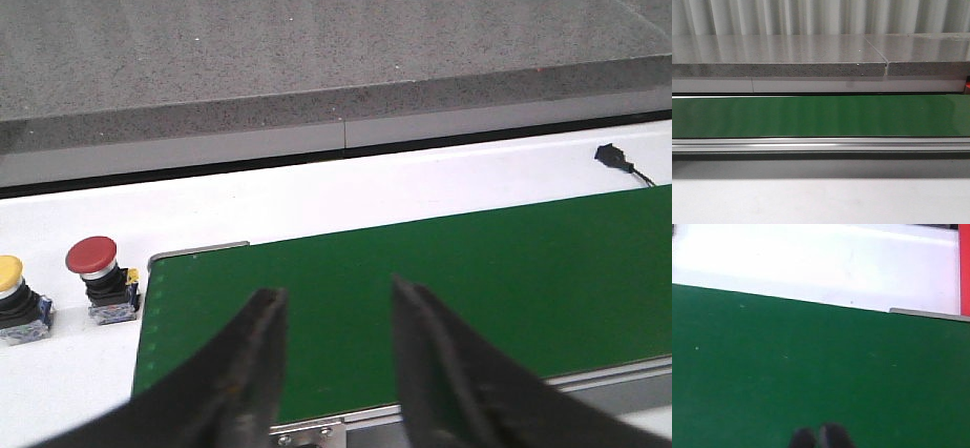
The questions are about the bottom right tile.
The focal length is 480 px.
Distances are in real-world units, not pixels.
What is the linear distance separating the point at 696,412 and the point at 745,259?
0.209 metres

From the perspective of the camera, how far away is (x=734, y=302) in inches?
14.48

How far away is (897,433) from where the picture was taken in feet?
1.050

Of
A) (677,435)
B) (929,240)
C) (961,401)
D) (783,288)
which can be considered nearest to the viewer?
(677,435)

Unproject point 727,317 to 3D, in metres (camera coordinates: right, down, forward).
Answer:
(-0.069, -0.014, 0.361)

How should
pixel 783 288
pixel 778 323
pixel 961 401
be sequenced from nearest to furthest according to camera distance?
pixel 961 401 < pixel 778 323 < pixel 783 288

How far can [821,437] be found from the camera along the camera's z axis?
0.347ft

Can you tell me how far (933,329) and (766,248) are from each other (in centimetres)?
20.8

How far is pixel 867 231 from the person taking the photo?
51.6 centimetres

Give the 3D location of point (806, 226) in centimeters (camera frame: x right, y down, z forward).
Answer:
(-1.5, -11.6, 51.4)

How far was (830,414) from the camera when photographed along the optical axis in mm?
325

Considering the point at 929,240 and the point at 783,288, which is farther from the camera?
the point at 929,240

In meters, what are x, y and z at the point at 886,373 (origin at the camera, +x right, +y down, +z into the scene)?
(0.046, 0.026, 0.344)

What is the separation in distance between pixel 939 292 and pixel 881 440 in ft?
0.678

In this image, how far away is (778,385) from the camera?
33.4cm

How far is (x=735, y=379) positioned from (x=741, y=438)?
4.3 cm

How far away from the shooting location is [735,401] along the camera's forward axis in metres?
0.325

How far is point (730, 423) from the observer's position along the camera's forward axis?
1.039 ft

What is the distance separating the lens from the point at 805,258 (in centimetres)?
49.0

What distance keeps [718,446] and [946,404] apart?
0.508 ft

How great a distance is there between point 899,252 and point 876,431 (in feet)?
0.784

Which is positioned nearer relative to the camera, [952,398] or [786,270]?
[952,398]

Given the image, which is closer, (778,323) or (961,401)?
(961,401)
